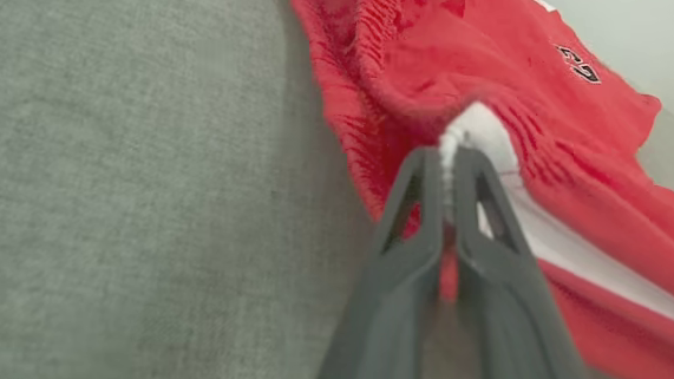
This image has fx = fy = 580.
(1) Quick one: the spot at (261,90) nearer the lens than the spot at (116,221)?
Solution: nope
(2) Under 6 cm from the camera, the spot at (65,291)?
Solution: nope
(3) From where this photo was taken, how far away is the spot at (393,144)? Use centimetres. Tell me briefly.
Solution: 16 cm, roughly.
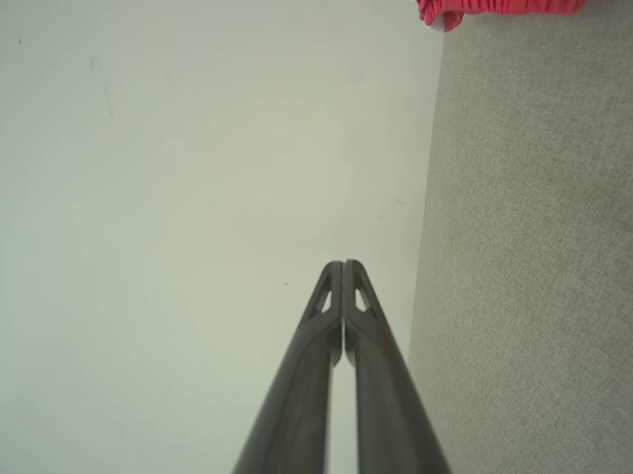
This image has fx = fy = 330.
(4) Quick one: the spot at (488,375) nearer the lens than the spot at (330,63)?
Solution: yep
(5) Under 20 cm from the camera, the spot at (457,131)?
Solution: nope
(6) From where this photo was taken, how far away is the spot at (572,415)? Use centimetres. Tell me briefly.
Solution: 15 cm, roughly.
